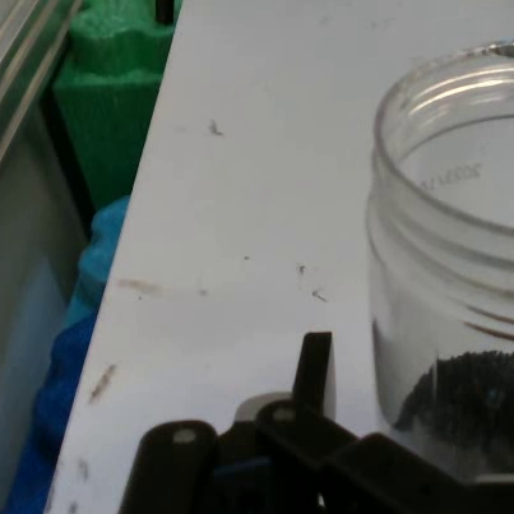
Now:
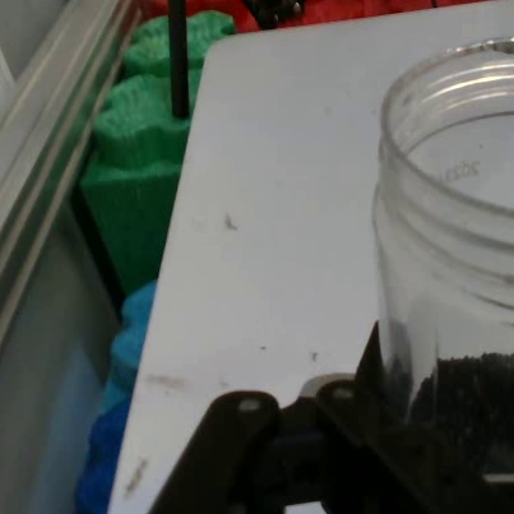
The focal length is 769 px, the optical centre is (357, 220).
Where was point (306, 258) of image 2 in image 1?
[294, 172]
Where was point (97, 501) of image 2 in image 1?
[57, 415]
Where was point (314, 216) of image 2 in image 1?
[304, 130]
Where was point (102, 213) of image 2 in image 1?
[75, 121]
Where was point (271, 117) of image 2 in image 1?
[261, 26]
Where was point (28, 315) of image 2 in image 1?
out of view
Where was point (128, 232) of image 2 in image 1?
[101, 143]
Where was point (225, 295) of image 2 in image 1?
[205, 204]
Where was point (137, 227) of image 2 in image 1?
[111, 139]
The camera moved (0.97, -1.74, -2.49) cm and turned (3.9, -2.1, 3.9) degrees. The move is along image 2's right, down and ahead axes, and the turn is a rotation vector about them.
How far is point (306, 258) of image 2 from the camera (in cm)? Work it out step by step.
Same point in image 1: (294, 172)
Lens distortion: small
With the camera's turn undone = (294, 172) rotated by (-3.9, 2.1, -3.9) degrees = (321, 228)
Parallax in y = 228 - 258 = -30 px
Pixels from centre = 228 - 220 = 8 px
Depth = (focal length * move down - pixels from centre * move ahead) / parallax = (769 * (-1.74) - 8 * (-2.49)) / (-30) = (-1338.06 - (-19.92)) / (-30) = -1318.14 / (-30) = 43.9 cm
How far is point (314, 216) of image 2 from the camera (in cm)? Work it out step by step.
Same point in image 1: (304, 130)
Lens distortion: small
With the camera's turn undone = (304, 130) rotated by (-3.9, 2.1, -3.9) degrees = (328, 186)
Parallax in y = 186 - 216 = -30 px
Pixels from centre = 186 - 220 = -34 px
Depth = (focal length * move down - pixels from centre * move ahead) / parallax = (769 * (-1.74) - (-34) * (-2.49)) / (-30) = (-1338.06 - 84.66) / (-30) = -1422.72 / (-30) = 47.4 cm
